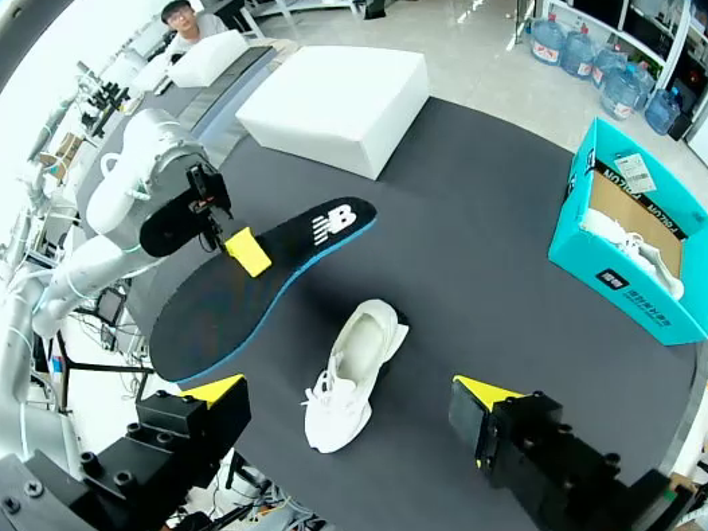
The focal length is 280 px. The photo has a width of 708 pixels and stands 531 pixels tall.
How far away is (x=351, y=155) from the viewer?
533mm

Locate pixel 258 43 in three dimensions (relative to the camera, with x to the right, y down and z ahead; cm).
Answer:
(-68.2, -162.9, 150.1)

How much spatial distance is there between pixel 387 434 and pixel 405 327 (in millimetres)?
201

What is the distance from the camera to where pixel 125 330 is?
4.541 feet

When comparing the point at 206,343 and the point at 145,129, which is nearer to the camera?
the point at 206,343

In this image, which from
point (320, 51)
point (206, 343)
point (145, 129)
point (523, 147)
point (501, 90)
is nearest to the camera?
point (206, 343)

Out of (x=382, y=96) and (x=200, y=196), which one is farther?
(x=382, y=96)

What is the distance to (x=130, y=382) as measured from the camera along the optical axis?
1580 millimetres

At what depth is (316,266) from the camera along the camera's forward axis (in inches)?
22.41

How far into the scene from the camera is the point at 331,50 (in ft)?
1.920

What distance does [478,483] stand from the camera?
364 mm

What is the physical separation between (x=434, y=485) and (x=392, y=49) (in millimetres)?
2735

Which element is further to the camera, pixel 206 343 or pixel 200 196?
pixel 200 196

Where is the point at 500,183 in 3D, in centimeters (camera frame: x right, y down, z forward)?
(30.5, -17.4, 51.7)

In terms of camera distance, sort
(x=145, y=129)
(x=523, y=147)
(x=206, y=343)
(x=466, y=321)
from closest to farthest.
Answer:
(x=206, y=343)
(x=145, y=129)
(x=466, y=321)
(x=523, y=147)

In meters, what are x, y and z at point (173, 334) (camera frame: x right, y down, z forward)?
(-0.156, 0.058, 0.203)

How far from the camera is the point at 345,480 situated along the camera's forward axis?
42.7 centimetres

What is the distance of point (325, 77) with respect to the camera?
0.547 metres

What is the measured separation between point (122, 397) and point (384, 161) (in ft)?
8.509

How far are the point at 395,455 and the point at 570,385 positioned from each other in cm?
35.2

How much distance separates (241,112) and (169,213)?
492 mm

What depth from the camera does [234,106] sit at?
101.4 centimetres

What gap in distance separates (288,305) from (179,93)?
4.656 feet
